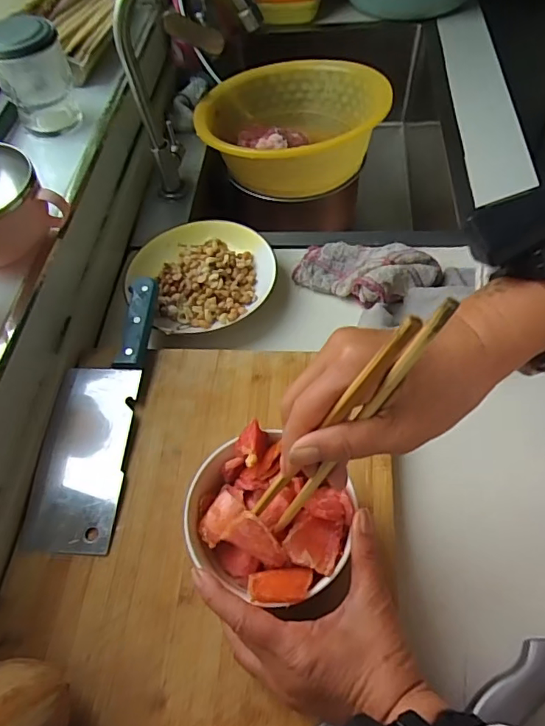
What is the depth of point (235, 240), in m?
0.573
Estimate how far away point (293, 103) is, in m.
0.738
